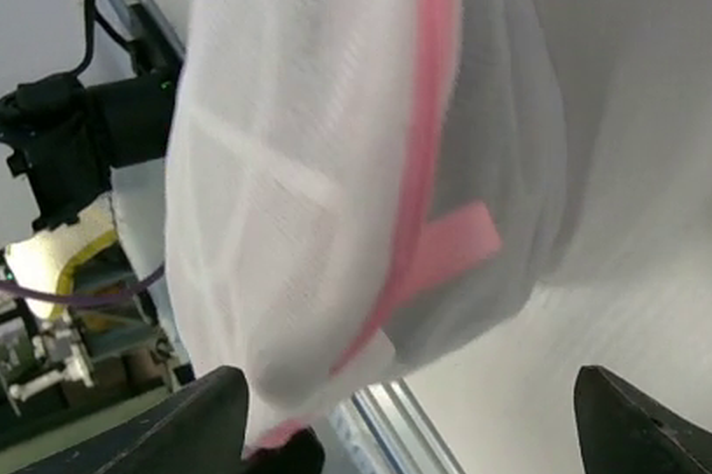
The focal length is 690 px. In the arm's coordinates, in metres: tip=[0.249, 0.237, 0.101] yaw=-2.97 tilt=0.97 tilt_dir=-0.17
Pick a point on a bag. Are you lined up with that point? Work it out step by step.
Bag: pixel (366, 165)
Where the gripper would land if lowered straight down: (672, 253)
Gap right in the picture ~ -0.008 m
Gap up in the picture ~ 0.048 m
Picture right, in the arm's axes = (cos(yaw), sin(yaw)) = (cos(-2.97), sin(-2.97)) = (-0.985, -0.171)
Picture up, in the arm's axes = (-sin(yaw), cos(yaw)) = (0.171, -0.985)
Move = gap right * picture right + gap up * picture up = -0.008 * (-0.985, -0.171) + 0.048 * (0.171, -0.985) = (0.016, -0.046) m
Target = tip + move = (0.249, 0.237) + (0.016, -0.046) = (0.265, 0.191) m
Distance to move = sqrt(0.016**2 + (-0.046)**2) = 0.049 m
Lined up (within 0.02 m)? 0.049 >= 0.02, so no
